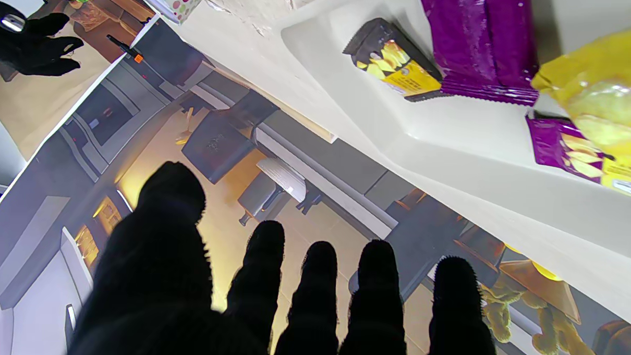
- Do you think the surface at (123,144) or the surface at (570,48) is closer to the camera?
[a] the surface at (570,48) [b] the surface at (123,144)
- a
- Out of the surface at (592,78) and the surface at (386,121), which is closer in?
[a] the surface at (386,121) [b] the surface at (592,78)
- b
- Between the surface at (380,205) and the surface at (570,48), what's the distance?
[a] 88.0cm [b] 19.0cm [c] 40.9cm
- c
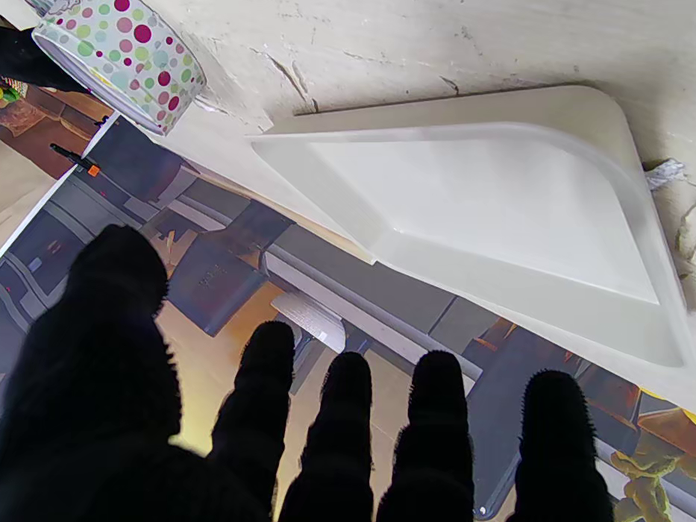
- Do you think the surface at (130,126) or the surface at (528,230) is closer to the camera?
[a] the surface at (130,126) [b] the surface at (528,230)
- b
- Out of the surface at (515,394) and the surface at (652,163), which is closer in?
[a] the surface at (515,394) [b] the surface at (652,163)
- b
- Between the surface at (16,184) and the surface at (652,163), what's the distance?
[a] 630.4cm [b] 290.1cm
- b
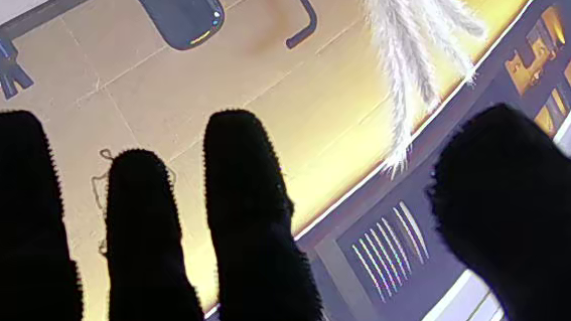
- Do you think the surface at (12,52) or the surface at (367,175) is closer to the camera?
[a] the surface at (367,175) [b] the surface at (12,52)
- b
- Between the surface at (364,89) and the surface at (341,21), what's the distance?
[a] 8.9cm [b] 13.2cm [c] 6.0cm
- a
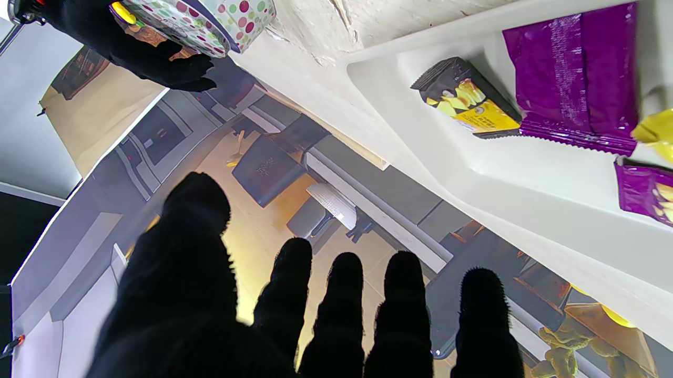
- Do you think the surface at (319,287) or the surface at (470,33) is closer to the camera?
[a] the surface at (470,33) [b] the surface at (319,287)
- a
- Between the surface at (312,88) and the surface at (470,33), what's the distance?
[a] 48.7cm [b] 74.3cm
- a
